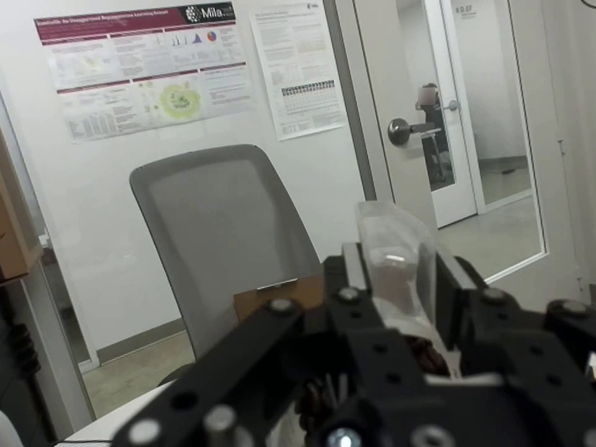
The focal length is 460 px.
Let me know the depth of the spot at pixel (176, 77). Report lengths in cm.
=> I'd say 204.7 centimeters.
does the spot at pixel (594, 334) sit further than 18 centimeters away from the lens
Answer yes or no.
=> no
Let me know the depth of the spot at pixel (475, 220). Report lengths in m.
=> Maybe 2.449 meters.
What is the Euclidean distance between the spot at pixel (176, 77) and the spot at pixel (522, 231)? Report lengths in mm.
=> Close to 1800 millimeters.
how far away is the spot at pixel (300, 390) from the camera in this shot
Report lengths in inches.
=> I'd say 4.8 inches.
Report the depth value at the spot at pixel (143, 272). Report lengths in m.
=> It's about 2.123 meters away.
